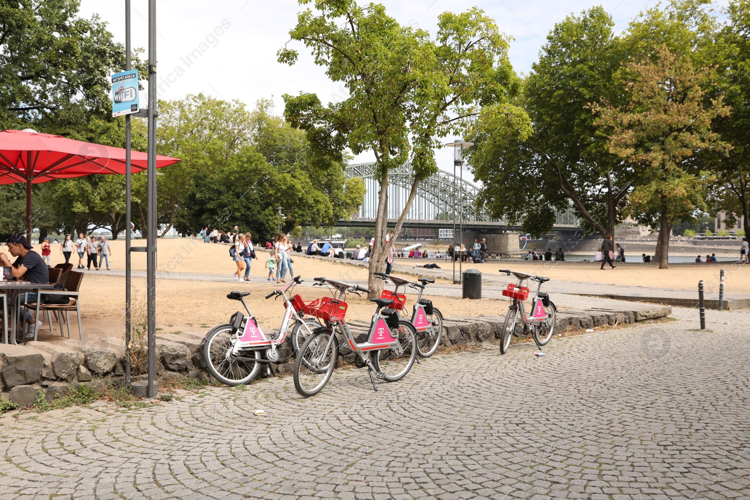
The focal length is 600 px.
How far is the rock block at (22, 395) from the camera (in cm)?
495.3
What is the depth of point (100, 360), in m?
5.434
